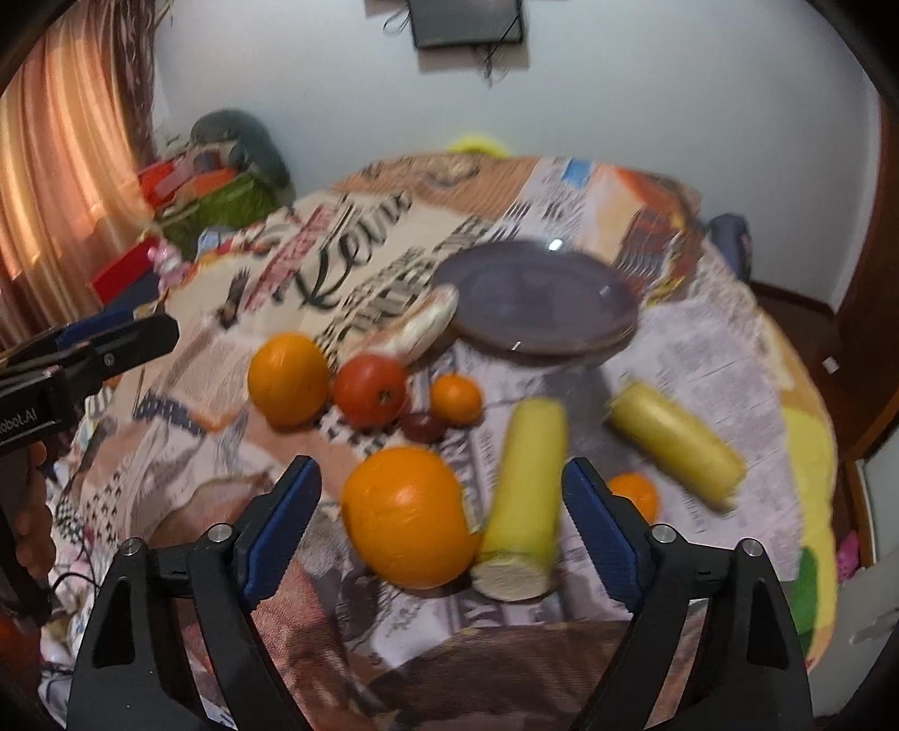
Which is closer: the dark round plate, the orange near [400, 504]? Tell me briefly.
The orange, by the look of it.
Is the tomato near [369, 387] small enough across to fit a 2.1 centimeters opening? Reply YES or NO.
NO
